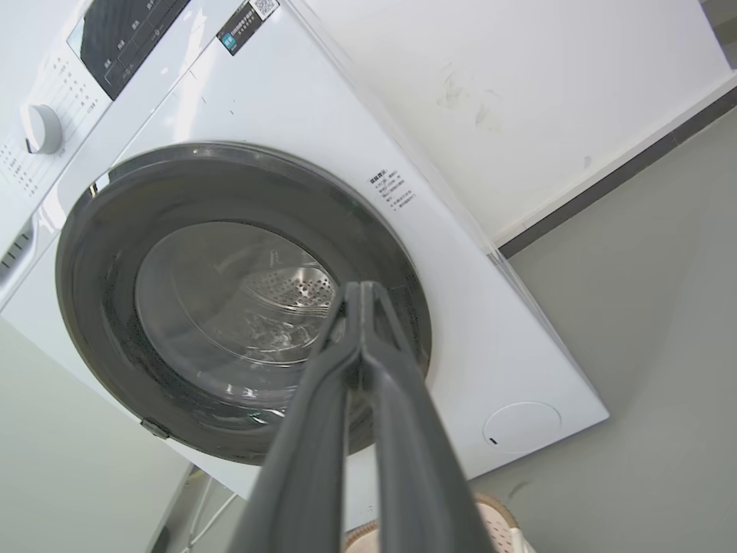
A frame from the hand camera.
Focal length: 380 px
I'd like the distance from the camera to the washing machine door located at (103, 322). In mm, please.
roughly 512 mm

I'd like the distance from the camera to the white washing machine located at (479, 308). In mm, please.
roughly 480 mm

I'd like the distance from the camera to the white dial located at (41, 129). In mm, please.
roughly 413 mm

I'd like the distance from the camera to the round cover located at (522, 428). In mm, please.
roughly 570 mm

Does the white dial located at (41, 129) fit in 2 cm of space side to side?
no

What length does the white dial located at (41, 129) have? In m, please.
roughly 0.054 m

